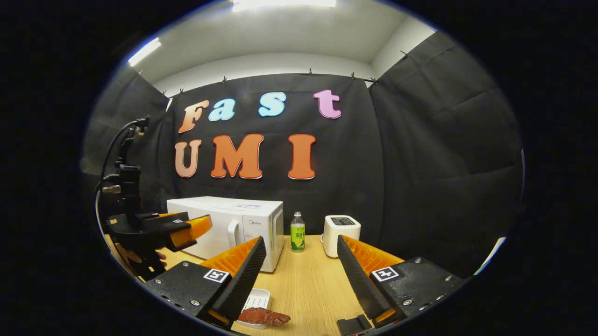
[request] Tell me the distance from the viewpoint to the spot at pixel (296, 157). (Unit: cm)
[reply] approximately 86.8 centimeters
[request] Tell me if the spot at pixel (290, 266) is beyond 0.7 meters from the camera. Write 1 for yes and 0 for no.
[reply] 0
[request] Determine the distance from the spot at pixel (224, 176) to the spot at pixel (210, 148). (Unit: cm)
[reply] approximately 24.4 centimeters
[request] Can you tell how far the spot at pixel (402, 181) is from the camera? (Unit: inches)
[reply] approximately 28.6 inches
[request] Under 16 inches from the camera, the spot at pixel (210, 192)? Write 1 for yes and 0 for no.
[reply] 0
